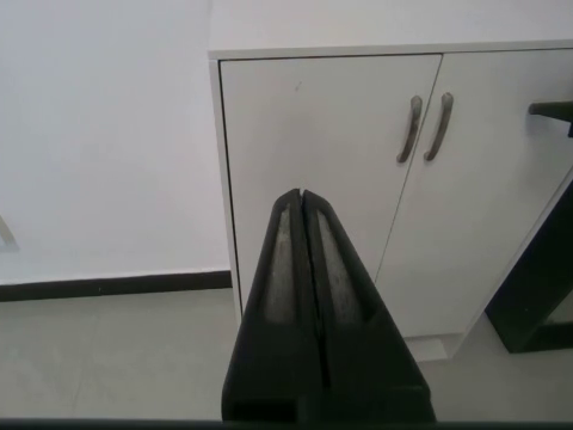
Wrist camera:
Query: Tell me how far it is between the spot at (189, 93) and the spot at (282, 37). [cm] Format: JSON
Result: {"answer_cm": 33.3}
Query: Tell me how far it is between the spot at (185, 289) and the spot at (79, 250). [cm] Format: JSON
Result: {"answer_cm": 28.0}
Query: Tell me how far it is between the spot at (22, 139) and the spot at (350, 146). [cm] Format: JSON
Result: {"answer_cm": 61.6}
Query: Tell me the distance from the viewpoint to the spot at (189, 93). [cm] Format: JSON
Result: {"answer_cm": 68.5}
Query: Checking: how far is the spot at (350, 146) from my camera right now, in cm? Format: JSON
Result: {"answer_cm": 48.1}
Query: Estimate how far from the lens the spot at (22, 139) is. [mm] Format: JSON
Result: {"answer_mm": 707}
